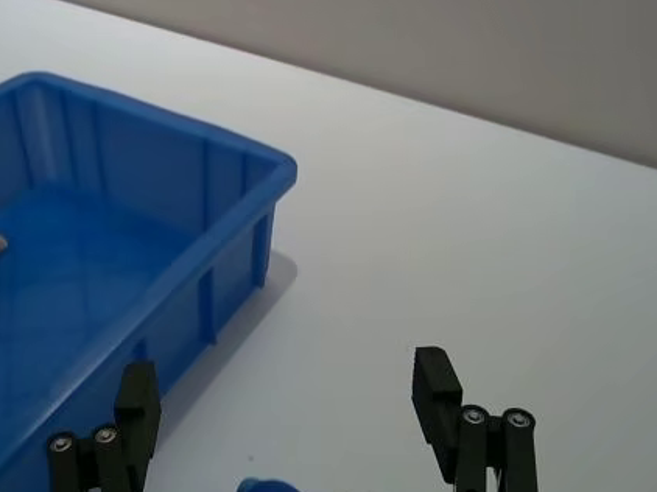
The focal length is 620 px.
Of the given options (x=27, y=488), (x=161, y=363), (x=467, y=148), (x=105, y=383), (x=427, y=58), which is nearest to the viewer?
(x=27, y=488)

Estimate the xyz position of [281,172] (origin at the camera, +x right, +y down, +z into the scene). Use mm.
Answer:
(-23, -35, 288)

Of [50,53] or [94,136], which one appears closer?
[94,136]

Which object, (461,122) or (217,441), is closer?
(217,441)

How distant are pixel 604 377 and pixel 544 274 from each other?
74 mm

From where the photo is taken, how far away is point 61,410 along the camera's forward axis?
18.3cm

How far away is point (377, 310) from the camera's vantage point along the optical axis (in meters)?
0.333

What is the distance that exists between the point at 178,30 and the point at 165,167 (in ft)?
1.005

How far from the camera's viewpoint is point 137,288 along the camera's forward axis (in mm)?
318

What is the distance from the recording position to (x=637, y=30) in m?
0.444

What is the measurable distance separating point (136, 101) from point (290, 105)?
0.188 metres

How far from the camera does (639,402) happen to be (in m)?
0.311

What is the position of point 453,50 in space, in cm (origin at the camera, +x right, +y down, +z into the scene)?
(10.0, -15.8, 49.8)

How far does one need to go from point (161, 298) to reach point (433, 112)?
34.5 cm

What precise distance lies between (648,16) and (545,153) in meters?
0.113

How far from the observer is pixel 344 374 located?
0.974ft

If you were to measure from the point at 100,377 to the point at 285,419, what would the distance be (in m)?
0.098

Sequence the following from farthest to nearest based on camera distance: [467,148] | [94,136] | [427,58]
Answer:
[427,58] → [467,148] → [94,136]

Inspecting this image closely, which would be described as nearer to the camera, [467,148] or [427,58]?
[467,148]

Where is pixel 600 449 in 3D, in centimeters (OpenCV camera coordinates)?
(11.9, 9.0, 28.7)

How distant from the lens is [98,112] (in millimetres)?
326

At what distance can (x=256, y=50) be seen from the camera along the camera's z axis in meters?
0.561

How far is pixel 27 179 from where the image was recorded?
353mm
